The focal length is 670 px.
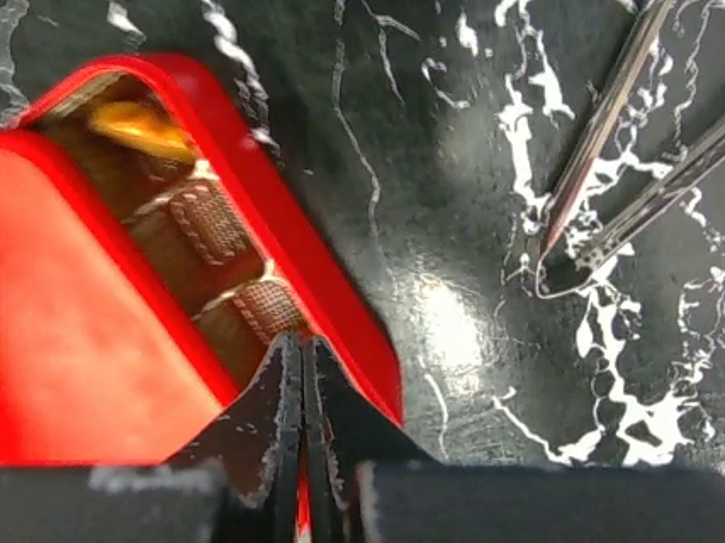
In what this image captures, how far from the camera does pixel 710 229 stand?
274 millimetres

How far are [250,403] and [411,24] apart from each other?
7.60 inches

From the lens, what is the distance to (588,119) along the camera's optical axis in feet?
0.858

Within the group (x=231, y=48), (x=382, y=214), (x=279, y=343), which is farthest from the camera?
(x=382, y=214)

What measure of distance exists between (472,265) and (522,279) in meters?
0.021

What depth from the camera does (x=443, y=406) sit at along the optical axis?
305mm

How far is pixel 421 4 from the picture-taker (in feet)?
0.819

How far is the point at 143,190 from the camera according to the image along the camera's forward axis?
0.808 ft

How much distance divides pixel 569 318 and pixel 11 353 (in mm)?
221

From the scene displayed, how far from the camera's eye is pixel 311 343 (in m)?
0.134

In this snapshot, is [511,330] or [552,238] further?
[511,330]

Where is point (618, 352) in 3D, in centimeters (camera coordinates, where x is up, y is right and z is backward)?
(-3.4, 10.9, -29.3)

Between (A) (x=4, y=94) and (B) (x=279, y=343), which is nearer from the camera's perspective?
(B) (x=279, y=343)

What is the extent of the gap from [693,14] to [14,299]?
0.262 m

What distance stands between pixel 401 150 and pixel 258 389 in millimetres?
179

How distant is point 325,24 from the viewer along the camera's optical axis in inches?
9.95

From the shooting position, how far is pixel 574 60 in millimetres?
255

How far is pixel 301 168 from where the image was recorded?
271 millimetres

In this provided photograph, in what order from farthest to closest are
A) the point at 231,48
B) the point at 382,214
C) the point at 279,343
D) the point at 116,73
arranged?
1. the point at 382,214
2. the point at 231,48
3. the point at 116,73
4. the point at 279,343

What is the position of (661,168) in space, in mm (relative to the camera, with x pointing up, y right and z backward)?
(40, 116, -267)

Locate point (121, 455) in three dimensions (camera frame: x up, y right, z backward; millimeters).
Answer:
(-67, -88, -237)

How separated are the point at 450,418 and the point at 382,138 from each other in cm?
13.0

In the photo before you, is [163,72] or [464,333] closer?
[163,72]
